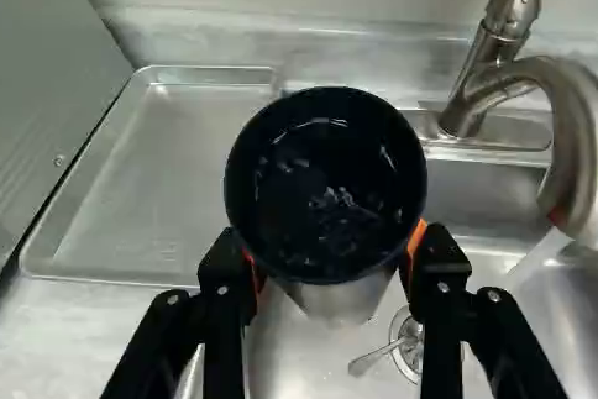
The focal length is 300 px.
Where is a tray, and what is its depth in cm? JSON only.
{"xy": [136, 214], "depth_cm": 34.8}
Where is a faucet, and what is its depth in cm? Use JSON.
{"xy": [592, 190], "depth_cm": 15.7}
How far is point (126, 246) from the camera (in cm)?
32.5
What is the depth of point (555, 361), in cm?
43.9
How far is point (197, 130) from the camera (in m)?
0.426
